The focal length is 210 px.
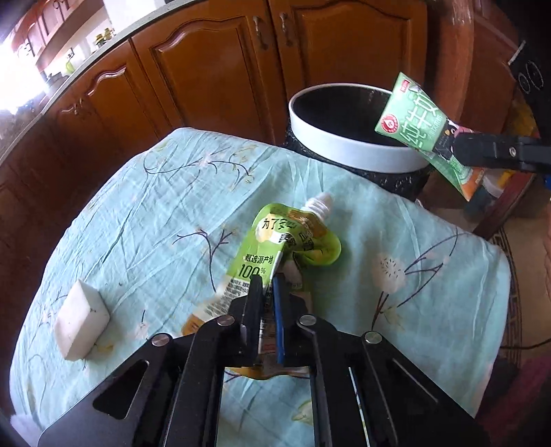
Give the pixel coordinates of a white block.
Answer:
(82, 320)

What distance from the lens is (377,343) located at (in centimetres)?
6.1

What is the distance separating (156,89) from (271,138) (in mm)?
473

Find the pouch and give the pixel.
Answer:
(275, 248)

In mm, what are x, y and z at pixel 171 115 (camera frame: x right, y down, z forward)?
(-388, -412, 664)

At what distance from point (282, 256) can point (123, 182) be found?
29.1cm

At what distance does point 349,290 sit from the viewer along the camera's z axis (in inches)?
5.30

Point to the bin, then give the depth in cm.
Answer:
[348, 148], 18.3 cm

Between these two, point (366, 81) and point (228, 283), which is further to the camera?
point (366, 81)

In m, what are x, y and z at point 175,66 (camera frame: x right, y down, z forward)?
(-0.313, -0.512, 0.493)

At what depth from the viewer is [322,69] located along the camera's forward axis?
49.2 cm

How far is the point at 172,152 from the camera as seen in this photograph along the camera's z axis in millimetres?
274

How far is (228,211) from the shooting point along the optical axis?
0.193 metres

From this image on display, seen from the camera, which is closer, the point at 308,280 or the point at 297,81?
the point at 308,280

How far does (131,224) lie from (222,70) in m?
0.564

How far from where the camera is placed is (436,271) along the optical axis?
13.1cm

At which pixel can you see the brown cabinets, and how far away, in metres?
[213,68], 0.511 metres

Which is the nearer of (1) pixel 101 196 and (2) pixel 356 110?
(2) pixel 356 110

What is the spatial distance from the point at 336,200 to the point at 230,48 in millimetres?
586

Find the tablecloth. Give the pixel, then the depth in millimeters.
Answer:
(137,213), 218 millimeters

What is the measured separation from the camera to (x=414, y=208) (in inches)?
6.57

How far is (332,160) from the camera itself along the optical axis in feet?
0.675
